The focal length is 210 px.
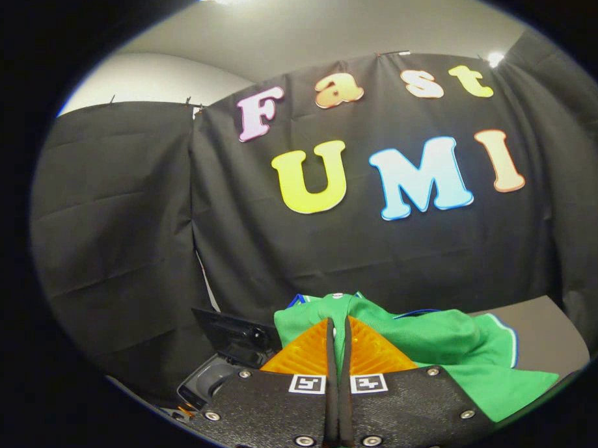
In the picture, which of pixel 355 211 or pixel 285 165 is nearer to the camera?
pixel 355 211

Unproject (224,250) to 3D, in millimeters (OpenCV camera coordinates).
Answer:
(-356, 135, 957)

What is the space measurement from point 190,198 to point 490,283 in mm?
1443

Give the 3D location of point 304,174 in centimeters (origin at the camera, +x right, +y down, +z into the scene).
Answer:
(1.6, -23.9, 88.1)

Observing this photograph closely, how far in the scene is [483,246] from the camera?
1.818 ft

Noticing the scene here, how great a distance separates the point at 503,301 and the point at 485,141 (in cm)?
75.9

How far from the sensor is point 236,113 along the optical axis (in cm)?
100.3

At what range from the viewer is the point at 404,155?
0.689 m

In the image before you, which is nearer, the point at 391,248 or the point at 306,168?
the point at 391,248

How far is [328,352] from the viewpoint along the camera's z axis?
9.2cm

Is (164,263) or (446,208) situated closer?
(446,208)

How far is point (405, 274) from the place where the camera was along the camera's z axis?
71.6cm

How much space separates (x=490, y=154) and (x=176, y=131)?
1559 millimetres

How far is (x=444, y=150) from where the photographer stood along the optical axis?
604 millimetres

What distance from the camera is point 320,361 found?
85 mm

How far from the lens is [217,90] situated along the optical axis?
1.547m

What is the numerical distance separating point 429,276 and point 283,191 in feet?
2.342
